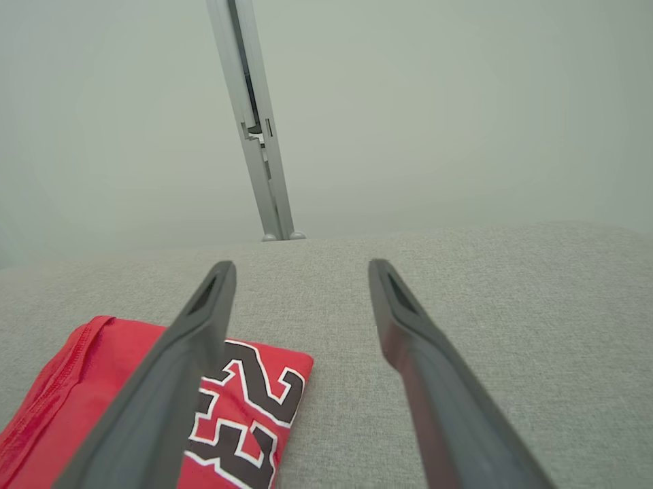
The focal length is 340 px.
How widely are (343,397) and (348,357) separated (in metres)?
0.037

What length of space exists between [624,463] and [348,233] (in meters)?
0.629

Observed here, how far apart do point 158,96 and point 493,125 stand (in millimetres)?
675

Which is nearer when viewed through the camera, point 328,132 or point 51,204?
point 328,132

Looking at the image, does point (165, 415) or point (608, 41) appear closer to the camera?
point (165, 415)

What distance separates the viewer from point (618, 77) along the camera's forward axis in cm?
60.5

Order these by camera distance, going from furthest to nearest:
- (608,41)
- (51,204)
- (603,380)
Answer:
(51,204), (608,41), (603,380)

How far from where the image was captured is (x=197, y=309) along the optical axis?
0.084 metres

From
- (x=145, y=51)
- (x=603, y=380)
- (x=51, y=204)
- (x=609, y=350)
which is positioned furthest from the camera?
(x=51, y=204)

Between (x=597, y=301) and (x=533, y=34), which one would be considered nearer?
(x=597, y=301)

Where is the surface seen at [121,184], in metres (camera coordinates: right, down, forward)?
(-0.508, -0.150, 0.779)

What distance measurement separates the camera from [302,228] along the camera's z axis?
0.801 metres

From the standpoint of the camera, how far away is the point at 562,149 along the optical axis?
671 mm

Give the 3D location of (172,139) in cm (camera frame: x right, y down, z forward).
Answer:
(-34.4, -23.7, 71.7)

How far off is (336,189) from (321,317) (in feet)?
1.539

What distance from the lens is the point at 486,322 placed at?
29.4 cm

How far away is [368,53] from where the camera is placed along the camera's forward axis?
61.2cm

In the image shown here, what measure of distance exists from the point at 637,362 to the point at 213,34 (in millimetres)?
744

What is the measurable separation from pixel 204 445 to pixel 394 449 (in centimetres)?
11.4

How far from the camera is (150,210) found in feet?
2.657

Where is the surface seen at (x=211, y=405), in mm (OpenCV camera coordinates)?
(-71, 101, 201)

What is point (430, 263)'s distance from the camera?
15.13 inches

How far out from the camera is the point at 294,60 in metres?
0.625
